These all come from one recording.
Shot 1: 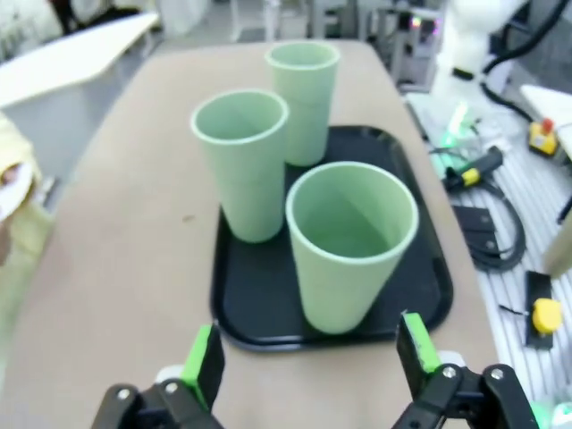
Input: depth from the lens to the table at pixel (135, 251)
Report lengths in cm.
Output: It's about 38.9 centimeters away.
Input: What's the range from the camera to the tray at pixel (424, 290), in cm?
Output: Its depth is about 33.9 centimeters.
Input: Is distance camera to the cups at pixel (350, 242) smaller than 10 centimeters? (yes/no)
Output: No.
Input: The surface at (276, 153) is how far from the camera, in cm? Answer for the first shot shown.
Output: That's 28.9 centimeters.
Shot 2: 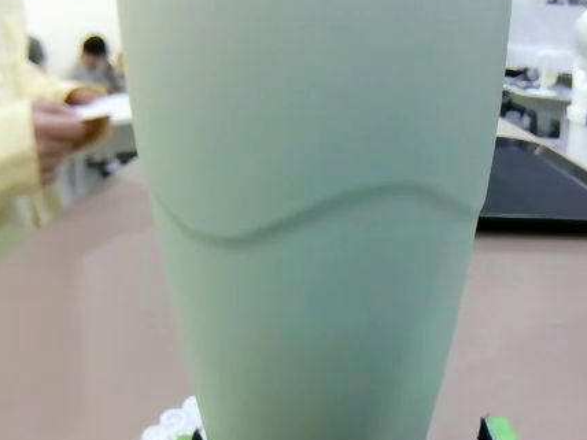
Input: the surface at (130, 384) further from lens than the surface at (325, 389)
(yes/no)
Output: Yes.
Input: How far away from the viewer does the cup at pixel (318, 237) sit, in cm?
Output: Depth: 7.6 centimeters.
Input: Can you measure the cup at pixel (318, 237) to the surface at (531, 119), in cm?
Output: Best guess: 320.3 centimeters.
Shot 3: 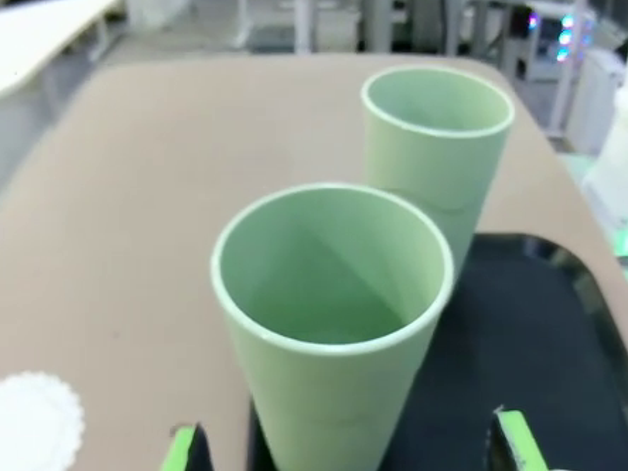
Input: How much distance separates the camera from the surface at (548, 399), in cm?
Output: 31.0 centimeters, roughly.
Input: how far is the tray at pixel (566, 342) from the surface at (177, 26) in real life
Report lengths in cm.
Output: That's roughly 370.1 centimeters.
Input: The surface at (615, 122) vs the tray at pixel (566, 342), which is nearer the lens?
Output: The tray at pixel (566, 342) is in front.
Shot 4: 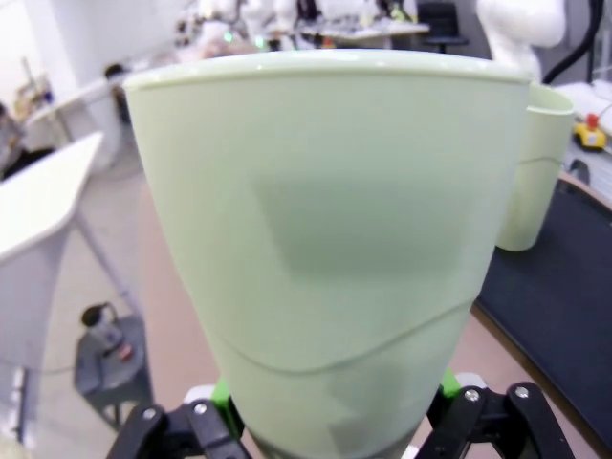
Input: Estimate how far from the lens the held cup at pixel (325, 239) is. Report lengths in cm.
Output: Maybe 6.0 centimeters.
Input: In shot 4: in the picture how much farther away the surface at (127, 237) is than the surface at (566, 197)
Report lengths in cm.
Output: Depth difference is 169.0 centimeters.
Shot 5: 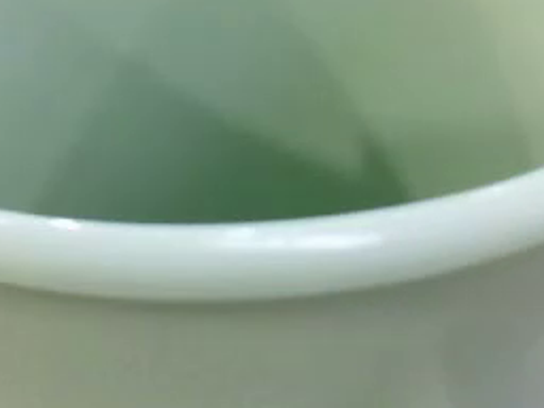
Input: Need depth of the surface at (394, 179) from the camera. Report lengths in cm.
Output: It's about 12.0 centimeters away.
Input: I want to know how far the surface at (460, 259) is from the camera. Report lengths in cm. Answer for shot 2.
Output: 9.3 centimeters from the camera.
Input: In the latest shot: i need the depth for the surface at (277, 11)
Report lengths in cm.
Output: The depth is 10.9 centimeters.
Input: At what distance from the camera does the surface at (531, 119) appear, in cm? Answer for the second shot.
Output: 285.1 centimeters from the camera.
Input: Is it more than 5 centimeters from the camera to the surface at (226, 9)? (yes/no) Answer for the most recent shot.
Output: Yes.
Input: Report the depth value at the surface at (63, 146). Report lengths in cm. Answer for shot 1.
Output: 134.4 centimeters from the camera.
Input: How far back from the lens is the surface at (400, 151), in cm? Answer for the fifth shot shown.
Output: About 11.6 centimeters from the camera.
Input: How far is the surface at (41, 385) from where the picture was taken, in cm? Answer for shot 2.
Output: 21.0 centimeters.
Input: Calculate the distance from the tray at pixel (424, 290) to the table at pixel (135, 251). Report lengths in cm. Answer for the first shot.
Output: My estimate is 35.3 centimeters.
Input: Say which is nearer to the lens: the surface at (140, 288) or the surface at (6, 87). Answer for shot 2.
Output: The surface at (140, 288), it seems.
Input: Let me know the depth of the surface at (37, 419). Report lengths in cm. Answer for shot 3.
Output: It's roughly 30.0 centimeters from the lens.
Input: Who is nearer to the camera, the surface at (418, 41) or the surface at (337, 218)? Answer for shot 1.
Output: The surface at (337, 218) is nearer.
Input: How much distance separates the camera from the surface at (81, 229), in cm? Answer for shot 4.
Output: Roughly 83.4 centimeters from the viewpoint.
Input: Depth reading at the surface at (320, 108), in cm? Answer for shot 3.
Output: 60.9 centimeters from the camera.
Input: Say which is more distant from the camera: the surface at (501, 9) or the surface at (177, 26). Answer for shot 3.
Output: The surface at (177, 26) is further away.
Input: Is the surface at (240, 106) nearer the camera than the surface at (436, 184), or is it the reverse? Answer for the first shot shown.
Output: Looks like the surface at (240, 106).
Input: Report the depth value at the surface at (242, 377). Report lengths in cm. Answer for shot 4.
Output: 8.6 centimeters from the camera.
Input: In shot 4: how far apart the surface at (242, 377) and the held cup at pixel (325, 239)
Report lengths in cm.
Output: I'd say 5.0 centimeters.
